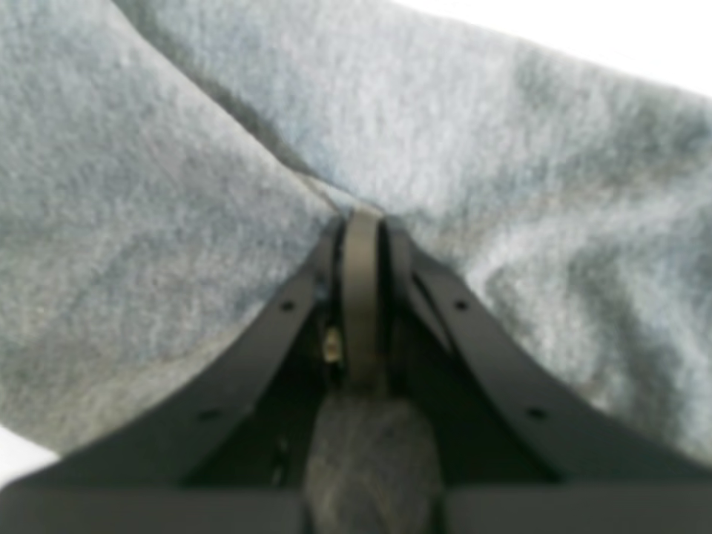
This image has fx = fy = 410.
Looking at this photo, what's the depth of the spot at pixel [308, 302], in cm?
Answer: Roughly 8.5 centimeters
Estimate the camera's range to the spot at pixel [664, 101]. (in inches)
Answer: Roughly 4.1 inches
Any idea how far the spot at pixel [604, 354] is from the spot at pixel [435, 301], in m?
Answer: Roughly 0.055 meters
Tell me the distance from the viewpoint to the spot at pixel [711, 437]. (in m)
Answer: Roughly 0.096 meters
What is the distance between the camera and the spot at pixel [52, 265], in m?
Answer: Roughly 0.126 meters
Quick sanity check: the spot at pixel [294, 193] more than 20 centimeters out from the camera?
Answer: No
